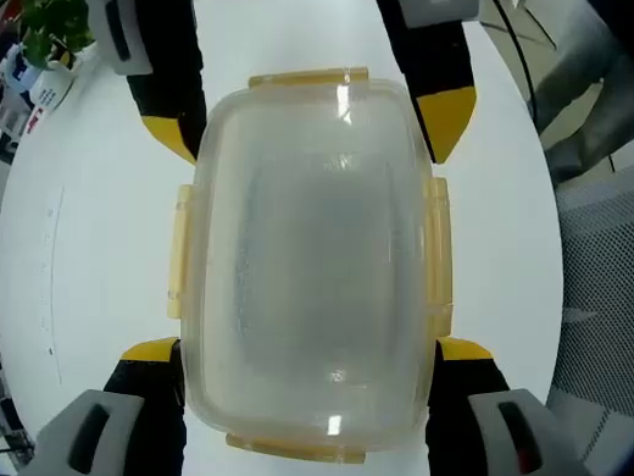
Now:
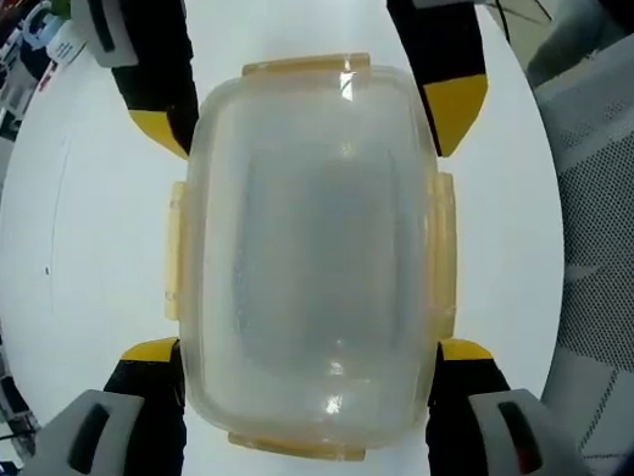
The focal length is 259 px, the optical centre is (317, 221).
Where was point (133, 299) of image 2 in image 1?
hidden
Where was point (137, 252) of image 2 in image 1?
hidden
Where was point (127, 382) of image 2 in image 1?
on the gripper
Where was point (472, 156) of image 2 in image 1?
[481, 312]
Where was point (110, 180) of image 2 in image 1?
[103, 293]
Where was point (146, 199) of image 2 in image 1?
[145, 331]
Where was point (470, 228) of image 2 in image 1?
hidden
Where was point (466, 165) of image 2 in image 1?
[473, 323]
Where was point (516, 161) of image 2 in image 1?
[525, 304]
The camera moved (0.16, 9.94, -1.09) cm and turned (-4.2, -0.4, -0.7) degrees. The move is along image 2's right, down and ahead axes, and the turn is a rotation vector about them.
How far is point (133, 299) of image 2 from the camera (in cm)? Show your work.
In image 1: hidden, so can't triangulate
Depth by eye ≈ 17.9 cm
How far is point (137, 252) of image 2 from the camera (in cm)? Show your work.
In image 1: hidden, so can't triangulate
Depth by eye ≈ 18.4 cm
